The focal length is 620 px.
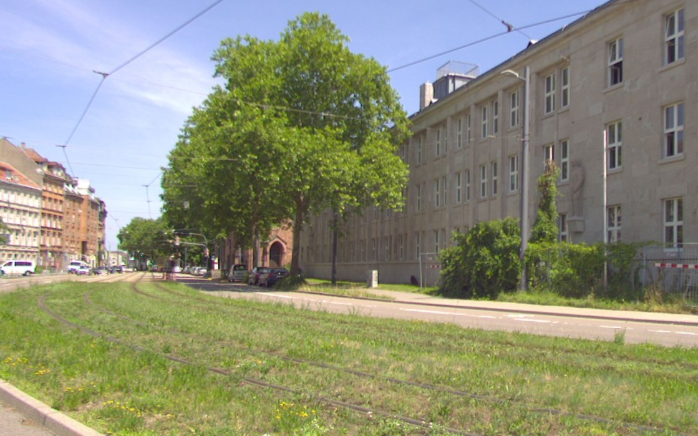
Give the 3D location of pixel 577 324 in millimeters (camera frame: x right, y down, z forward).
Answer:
(6123, 2743, 16002)

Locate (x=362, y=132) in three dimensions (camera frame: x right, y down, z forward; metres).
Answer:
(1.02, -5.49, 41.60)

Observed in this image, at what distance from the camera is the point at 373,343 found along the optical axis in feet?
35.7

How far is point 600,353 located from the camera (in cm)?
1014

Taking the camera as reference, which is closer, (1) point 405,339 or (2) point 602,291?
(1) point 405,339

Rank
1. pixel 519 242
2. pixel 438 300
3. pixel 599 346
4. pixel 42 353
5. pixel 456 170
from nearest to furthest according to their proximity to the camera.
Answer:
pixel 42 353 < pixel 599 346 < pixel 519 242 < pixel 438 300 < pixel 456 170

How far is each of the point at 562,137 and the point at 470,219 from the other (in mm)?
9333

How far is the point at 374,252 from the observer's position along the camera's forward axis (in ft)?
179

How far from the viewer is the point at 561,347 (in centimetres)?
1065

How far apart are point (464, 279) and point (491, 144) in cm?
1224

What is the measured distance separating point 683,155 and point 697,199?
1688 millimetres

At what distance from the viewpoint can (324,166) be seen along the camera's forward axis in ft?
112

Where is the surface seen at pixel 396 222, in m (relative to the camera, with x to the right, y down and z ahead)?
(3.88, 0.40, 49.89)

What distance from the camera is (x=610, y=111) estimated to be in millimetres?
25741

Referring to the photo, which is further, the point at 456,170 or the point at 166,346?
the point at 456,170

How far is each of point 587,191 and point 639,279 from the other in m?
4.95

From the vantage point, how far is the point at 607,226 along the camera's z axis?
1016 inches

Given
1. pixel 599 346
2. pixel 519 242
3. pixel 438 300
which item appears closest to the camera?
pixel 599 346

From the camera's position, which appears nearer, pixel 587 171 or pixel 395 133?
pixel 587 171

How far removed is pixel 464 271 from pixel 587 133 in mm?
8308

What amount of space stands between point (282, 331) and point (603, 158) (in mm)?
18546

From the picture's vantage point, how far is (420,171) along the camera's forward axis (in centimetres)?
4574

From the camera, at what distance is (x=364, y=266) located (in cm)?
5614
